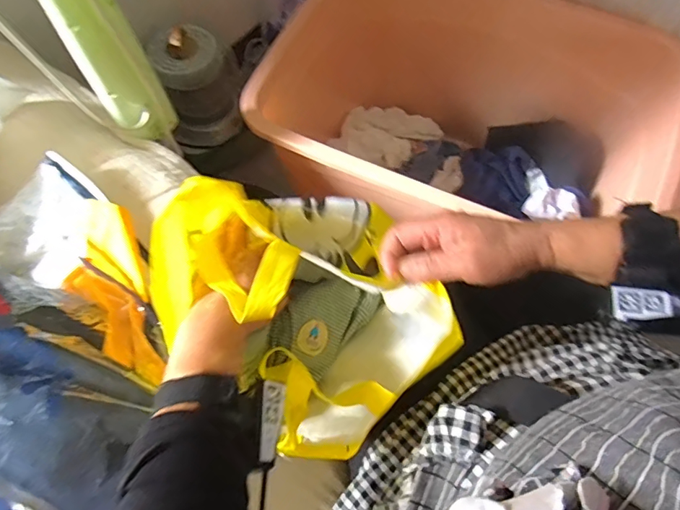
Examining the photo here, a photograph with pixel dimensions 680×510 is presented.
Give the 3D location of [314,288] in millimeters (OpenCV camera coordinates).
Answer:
(-28, 36, 507)

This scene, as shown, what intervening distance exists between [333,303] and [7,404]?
31.4 cm

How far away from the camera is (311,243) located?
49.1 centimetres

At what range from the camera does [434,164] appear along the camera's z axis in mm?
1128

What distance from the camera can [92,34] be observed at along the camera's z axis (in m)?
0.57

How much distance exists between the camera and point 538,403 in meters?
0.31

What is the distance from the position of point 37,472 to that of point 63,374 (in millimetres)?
87

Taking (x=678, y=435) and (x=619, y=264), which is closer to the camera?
(x=678, y=435)

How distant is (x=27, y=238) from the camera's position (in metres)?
0.61

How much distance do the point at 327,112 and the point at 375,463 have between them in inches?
44.52

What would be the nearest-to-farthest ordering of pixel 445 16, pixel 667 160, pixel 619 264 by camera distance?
1. pixel 619 264
2. pixel 667 160
3. pixel 445 16

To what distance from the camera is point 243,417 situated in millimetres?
358

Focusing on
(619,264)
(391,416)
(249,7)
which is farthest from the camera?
(249,7)

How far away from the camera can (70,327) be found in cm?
52.3

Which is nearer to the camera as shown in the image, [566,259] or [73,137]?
[566,259]

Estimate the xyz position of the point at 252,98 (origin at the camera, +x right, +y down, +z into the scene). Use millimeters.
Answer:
(-163, -290, 869)

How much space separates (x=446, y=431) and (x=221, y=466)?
0.511 ft

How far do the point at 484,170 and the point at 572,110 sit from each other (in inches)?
10.36

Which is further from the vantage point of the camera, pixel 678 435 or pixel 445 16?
pixel 445 16

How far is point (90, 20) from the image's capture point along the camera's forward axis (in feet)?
1.84

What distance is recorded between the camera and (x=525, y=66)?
1.06 meters

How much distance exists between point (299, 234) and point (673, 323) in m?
0.33

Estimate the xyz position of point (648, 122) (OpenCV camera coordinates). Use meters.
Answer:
(0.642, -0.276, 0.974)
